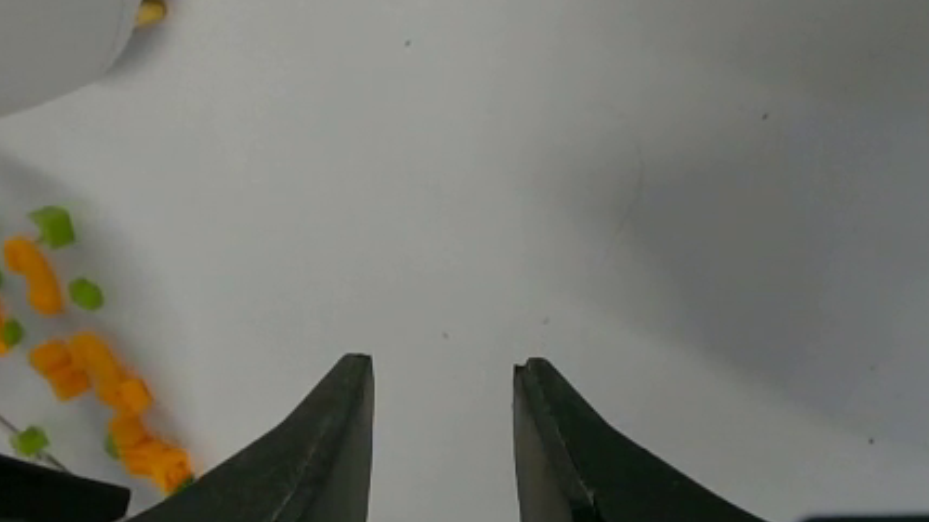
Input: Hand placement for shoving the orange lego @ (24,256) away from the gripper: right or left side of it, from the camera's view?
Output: right
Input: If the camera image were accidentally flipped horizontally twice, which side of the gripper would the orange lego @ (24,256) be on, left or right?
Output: left
